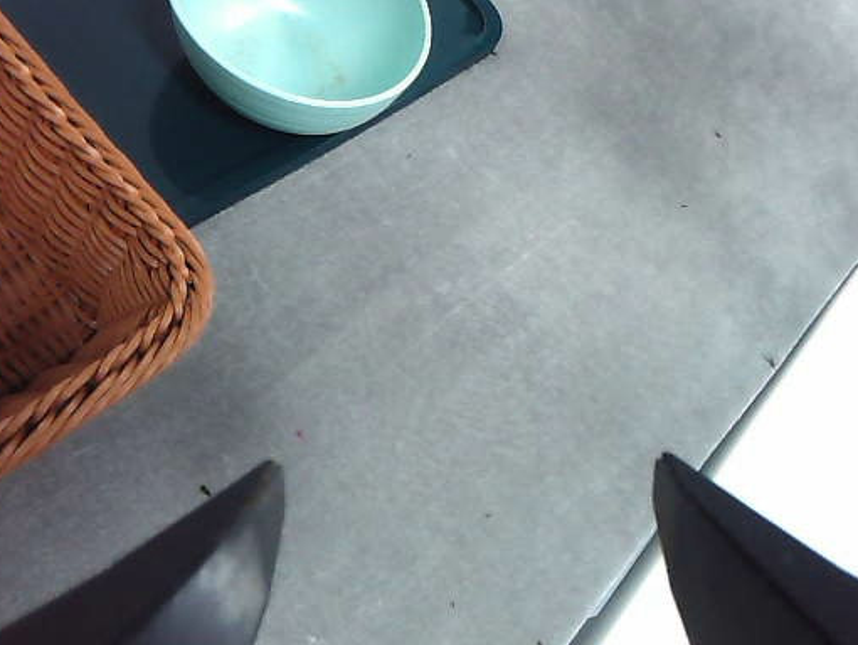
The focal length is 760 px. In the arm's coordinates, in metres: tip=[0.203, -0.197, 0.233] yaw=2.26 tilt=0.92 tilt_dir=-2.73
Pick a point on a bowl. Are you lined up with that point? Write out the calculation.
Bowl: pixel (300, 15)
Spot straight below the gripper: (293, 627)
Offset right in the picture ≈ -0.032 m
Offset up in the picture ≈ 0.296 m
Picture right, in the arm's axes = (cos(yaw), sin(yaw)) = (cos(2.26), sin(2.26)) = (-0.636, 0.772)
Picture up, in the arm's axes = (-sin(yaw), cos(yaw)) = (-0.772, -0.636)
Move = offset right × picture right + offset up × picture up = -0.032 × (-0.636, 0.772) + 0.296 × (-0.772, -0.636) = (-0.208, -0.213) m
New position = tip + move = (0.203, -0.197) + (-0.208, -0.213) = (-0.005, -0.410) m
Distance to move = √((-0.208)² + (-0.213)²) = 0.298 m
Lined up (within 0.02 m)? 0.298 ≥ 0.02, so no
